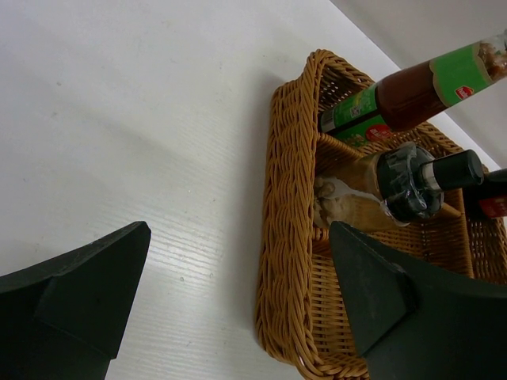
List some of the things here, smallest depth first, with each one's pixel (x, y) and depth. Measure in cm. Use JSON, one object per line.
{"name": "brown wicker basket", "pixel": [301, 316], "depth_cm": 20.3}
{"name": "clear bottle with black cap", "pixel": [405, 184], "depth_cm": 21.7}
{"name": "brown sauce bottle", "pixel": [404, 99], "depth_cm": 25.7}

